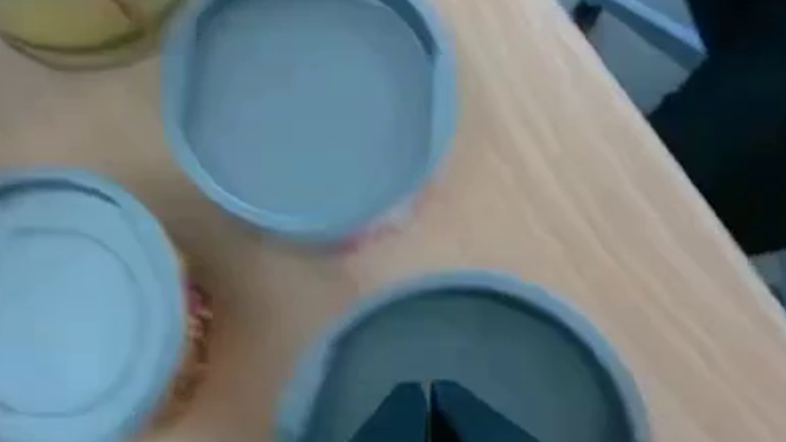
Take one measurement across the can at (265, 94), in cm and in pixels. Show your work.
True size ~ 6.2 cm
Opposite edges: (163, 94), (454, 94)
Size in the image = 454 - 163 = 291 px
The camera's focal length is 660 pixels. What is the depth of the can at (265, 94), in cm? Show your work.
Distance = focal length * true size / size in the image = 660 * 6.2 / 291 = 14.1 cm
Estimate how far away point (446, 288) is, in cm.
13.4
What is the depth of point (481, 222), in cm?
16.6
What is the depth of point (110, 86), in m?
0.171
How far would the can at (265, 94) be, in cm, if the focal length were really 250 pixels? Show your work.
Distance = focal length * true size / size in the image = 250 * 6.2 / 291 = 5.3 cm
